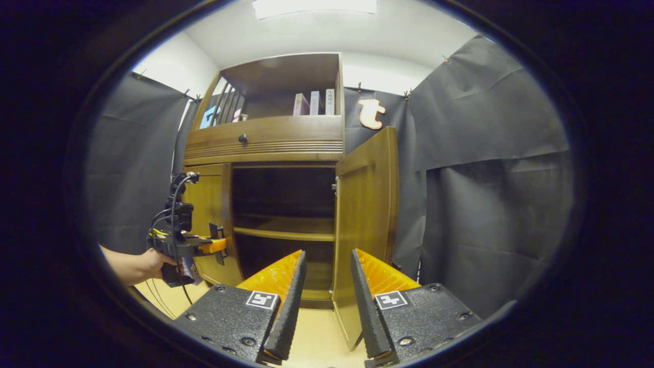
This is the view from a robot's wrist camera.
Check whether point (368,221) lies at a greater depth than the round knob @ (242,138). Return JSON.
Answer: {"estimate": false}
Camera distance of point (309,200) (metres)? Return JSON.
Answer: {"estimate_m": 0.787}
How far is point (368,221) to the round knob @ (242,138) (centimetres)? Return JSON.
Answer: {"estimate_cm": 41.6}
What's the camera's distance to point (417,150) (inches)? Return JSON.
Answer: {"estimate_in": 39.6}
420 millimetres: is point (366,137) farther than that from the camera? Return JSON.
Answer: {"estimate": true}
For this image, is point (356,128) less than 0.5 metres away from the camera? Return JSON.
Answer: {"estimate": false}
